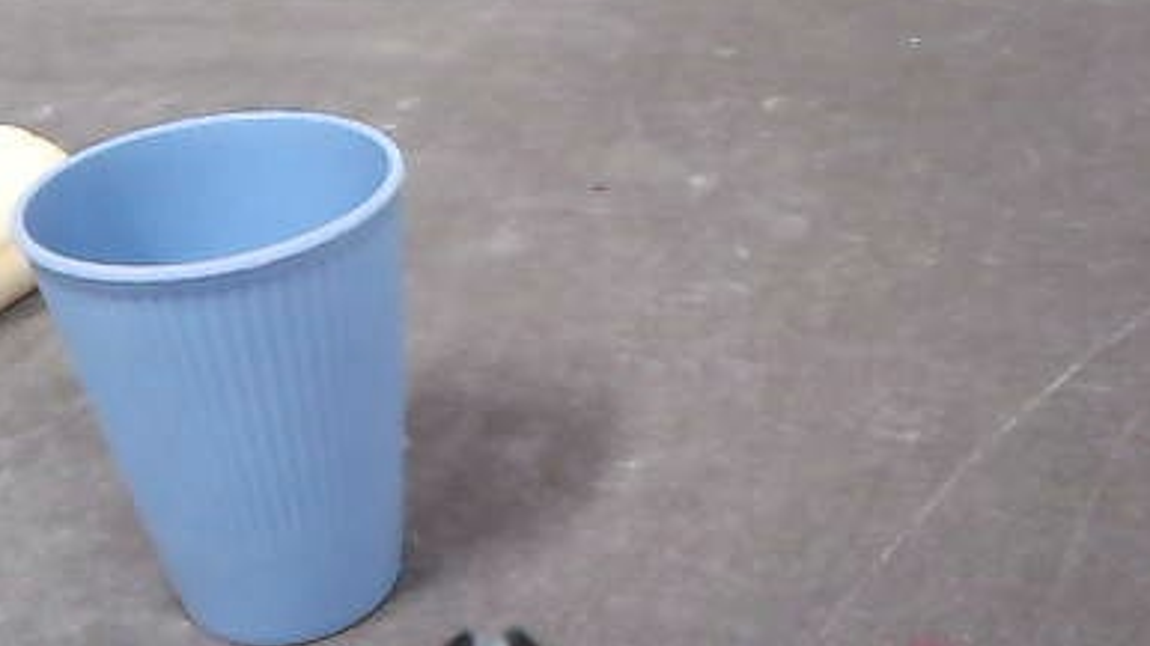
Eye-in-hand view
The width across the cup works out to 6.8 centimetres.
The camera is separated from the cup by 32.3 centimetres.
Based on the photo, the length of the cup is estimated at 12.0 centimetres.
